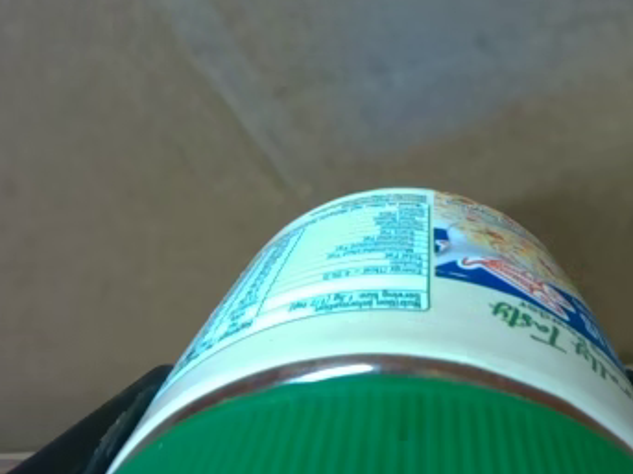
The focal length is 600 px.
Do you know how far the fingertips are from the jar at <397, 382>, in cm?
3.7
